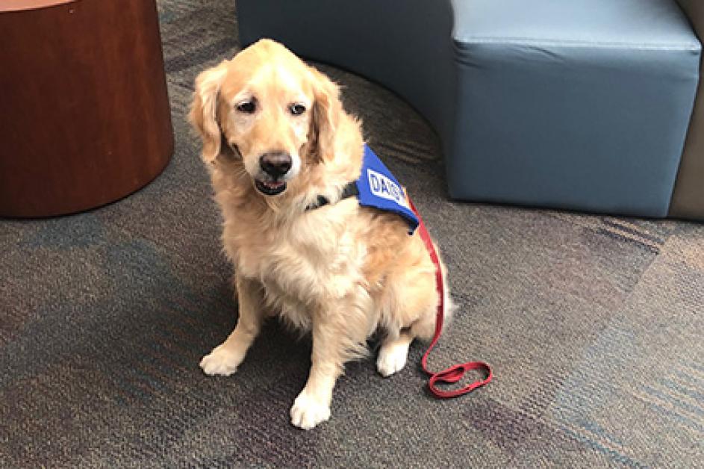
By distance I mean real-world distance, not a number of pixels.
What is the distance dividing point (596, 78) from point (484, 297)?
0.68 meters

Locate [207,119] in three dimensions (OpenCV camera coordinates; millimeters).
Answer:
(-272, -217, 1424)

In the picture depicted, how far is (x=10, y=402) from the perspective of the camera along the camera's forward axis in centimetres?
166

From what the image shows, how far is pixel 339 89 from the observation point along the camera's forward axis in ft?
5.17

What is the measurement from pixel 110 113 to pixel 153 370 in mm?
817

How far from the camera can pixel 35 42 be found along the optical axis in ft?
6.40

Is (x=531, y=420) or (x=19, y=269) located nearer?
(x=531, y=420)

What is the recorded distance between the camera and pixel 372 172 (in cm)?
162

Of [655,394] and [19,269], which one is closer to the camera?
[655,394]

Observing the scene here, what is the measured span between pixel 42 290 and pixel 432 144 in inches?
53.8

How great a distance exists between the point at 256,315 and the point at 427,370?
1.38ft

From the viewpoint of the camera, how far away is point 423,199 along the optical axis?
2371 millimetres

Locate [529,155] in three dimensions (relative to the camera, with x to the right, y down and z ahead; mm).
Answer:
(527, -234, 2234)

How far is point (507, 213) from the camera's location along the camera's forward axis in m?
2.32

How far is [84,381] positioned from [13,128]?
0.77 meters

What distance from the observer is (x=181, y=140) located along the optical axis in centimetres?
261

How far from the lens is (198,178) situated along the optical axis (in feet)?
7.97

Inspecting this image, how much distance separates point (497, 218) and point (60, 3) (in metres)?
1.36

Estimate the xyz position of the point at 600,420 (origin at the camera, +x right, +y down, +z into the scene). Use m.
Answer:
(0.55, 0.41, 1.66)

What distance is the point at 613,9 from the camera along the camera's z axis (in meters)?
2.18
